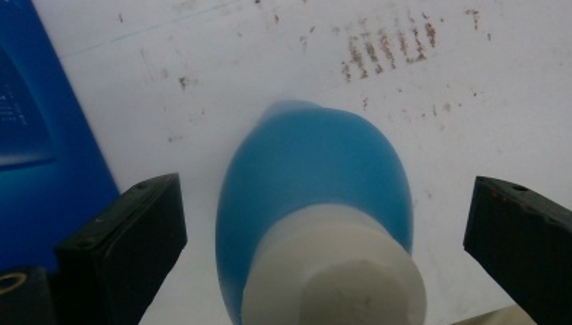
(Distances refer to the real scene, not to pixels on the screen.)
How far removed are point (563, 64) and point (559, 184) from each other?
0.086 meters

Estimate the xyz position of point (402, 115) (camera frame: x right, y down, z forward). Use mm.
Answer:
(80, -32, 215)

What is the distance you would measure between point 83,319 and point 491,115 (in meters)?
0.250

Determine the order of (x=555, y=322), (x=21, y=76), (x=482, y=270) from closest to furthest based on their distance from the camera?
(x=555, y=322), (x=21, y=76), (x=482, y=270)

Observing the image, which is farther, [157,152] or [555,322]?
[157,152]

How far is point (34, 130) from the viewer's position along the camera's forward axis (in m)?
0.169

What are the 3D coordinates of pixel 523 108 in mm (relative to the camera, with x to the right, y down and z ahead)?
(168, -38, 219)

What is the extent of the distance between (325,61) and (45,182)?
0.573 feet

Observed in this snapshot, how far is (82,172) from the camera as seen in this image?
191 millimetres

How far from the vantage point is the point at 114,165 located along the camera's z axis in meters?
0.211

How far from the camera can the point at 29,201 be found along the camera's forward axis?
0.157 metres

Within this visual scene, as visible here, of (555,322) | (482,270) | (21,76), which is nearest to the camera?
(555,322)

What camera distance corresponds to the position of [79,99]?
0.664ft

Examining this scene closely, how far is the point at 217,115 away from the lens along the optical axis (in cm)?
20.9

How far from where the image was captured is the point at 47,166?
17.1cm

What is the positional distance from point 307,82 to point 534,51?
15.8 cm

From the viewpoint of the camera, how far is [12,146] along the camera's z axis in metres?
0.156

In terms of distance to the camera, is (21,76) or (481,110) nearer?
(21,76)

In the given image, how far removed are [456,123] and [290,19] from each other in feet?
0.437

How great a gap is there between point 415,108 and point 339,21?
0.077 meters

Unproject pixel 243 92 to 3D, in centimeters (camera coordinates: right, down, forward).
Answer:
(-2.7, -4.5, 20.7)

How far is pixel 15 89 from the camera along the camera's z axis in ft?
0.544
